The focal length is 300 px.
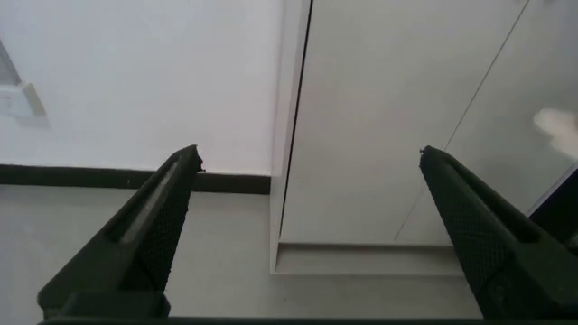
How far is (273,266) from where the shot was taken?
0.75 m

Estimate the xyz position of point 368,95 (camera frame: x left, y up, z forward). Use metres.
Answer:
(-0.121, 0.107, 0.443)

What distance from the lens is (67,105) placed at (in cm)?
71.7

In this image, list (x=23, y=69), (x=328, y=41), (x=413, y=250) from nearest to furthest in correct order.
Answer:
1. (x=328, y=41)
2. (x=23, y=69)
3. (x=413, y=250)

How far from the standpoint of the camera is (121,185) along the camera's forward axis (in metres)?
0.87

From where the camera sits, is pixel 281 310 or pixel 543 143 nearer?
pixel 543 143

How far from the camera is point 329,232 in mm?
666

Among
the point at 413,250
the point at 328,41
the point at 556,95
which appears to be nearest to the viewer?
the point at 328,41

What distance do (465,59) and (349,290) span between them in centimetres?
58.8

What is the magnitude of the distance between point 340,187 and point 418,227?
272 millimetres

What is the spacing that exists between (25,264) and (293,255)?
664mm

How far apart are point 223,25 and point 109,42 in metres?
0.26

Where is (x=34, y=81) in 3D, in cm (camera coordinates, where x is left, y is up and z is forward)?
(59.5, 19.8, 67.5)

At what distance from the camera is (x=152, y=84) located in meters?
0.70

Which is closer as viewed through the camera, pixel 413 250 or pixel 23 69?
pixel 23 69

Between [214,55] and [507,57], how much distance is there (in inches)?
22.07

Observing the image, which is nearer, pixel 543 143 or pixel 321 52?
pixel 321 52

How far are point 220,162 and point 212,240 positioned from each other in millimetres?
223

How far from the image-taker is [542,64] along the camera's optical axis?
43.9 centimetres

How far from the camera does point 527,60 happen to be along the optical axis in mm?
434

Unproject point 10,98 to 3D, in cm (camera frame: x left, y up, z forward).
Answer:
(64.3, 15.5, 66.5)

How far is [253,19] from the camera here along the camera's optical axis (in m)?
0.63

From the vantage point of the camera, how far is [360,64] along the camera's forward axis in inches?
16.09
